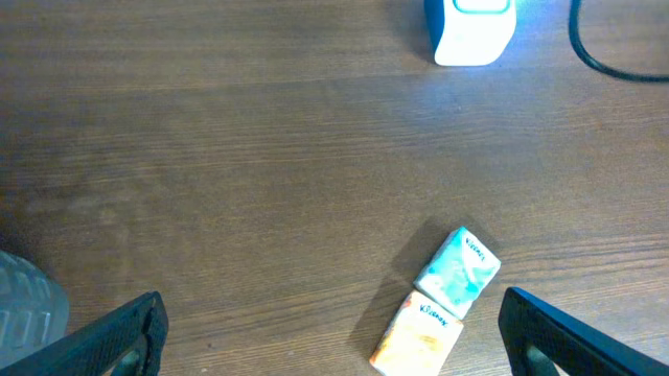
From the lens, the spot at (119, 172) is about 13.7 inches away.
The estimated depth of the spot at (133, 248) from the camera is 12.8 inches.
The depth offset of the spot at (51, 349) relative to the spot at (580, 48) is -16.7 inches.
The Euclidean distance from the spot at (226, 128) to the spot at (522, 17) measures 17.8 inches.
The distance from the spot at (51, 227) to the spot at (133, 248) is 3.2 inches.
